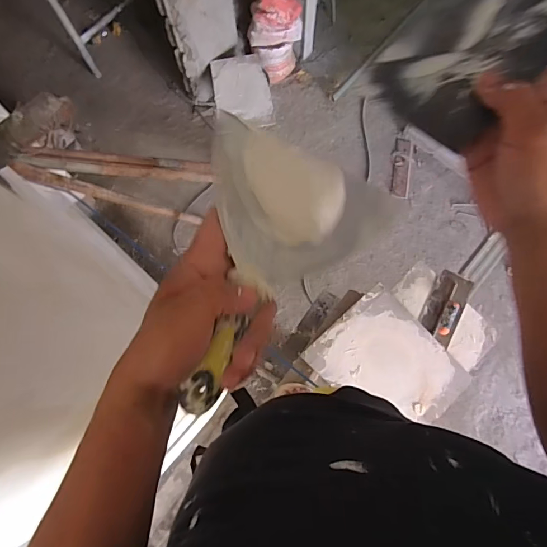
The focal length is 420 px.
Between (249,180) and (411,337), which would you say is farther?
(411,337)

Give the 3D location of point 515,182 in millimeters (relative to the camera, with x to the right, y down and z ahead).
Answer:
(175, -66, 306)

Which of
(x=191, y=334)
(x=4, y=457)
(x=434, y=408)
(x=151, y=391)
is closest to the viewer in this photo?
(x=191, y=334)

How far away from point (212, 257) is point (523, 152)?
0.230m

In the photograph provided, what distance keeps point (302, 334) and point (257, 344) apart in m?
1.674

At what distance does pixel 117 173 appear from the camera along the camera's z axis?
1.898 metres

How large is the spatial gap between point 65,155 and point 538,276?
178.9 cm

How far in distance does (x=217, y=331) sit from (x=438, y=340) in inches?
52.01

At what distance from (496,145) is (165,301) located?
0.265 m

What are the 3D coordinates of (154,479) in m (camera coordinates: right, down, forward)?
(-0.095, 0.165, 0.338)

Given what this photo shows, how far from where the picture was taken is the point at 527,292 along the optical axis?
0.339 meters

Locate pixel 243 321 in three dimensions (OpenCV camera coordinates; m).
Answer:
(-0.021, 0.034, 0.294)

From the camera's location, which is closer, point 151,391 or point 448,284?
point 151,391

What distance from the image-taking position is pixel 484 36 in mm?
316

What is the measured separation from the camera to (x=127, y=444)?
0.311 m

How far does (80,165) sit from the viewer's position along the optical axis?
1.724 meters

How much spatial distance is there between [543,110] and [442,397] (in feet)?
4.365

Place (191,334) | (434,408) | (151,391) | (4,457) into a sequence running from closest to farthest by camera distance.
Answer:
(191,334)
(151,391)
(4,457)
(434,408)

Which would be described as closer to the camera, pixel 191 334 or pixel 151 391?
pixel 191 334

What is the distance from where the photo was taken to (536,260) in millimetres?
322

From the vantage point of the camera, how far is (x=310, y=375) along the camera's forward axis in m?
1.443

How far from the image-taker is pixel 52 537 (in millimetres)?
307

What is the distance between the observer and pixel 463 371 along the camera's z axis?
145.1 centimetres
